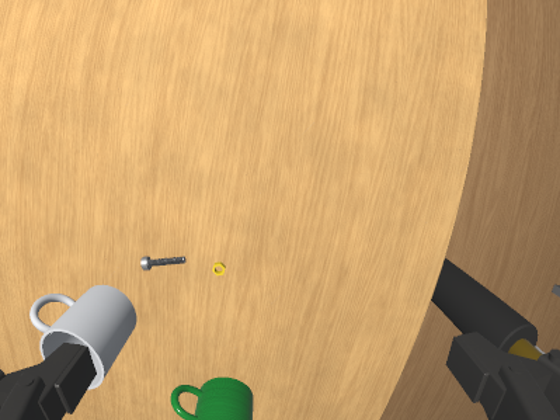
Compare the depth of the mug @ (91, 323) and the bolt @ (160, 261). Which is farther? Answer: bolt
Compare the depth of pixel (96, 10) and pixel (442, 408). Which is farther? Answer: pixel (442, 408)
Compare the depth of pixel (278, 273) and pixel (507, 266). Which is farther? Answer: pixel (507, 266)
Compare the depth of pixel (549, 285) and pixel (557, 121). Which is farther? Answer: pixel (549, 285)
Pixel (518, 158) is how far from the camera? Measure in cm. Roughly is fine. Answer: 122
